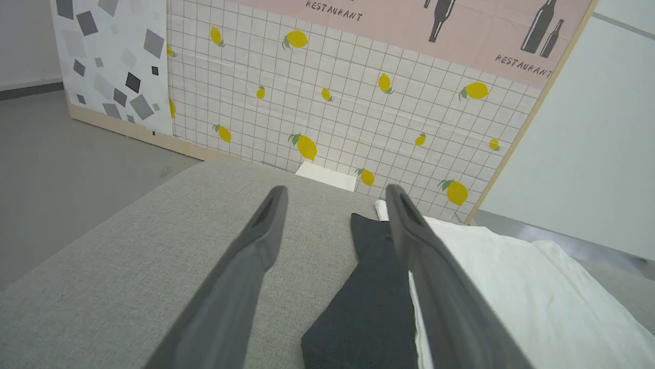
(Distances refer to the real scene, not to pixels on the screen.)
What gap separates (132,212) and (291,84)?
2.261ft

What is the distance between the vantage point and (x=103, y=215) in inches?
29.45

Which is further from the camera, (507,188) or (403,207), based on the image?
(507,188)

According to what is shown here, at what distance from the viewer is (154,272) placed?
0.246m

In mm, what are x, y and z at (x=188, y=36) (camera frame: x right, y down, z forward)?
(-482, -484, 873)

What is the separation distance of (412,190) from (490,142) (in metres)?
0.308

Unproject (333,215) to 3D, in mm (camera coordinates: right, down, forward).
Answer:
(13, 64, 394)

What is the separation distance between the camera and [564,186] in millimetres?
1024

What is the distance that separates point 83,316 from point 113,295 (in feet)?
0.082

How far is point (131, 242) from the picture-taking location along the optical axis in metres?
0.274

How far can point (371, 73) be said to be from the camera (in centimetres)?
82.0

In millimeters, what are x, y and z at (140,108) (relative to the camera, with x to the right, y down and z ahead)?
(-784, -277, 1051)

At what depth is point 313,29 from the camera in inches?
31.23

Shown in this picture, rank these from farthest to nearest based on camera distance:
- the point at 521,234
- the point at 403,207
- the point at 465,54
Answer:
the point at 521,234 > the point at 465,54 > the point at 403,207

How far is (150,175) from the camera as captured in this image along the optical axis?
0.974 meters

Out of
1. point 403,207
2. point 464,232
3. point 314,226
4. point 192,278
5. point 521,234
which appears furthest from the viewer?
point 521,234

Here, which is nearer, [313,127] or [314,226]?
[314,226]

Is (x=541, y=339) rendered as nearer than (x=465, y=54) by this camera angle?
Yes

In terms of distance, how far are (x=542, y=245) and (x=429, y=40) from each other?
0.621 meters

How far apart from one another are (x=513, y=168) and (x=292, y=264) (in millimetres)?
1117

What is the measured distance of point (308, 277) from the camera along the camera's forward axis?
279mm

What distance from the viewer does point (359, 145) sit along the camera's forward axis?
936 mm

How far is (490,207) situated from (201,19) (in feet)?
4.522
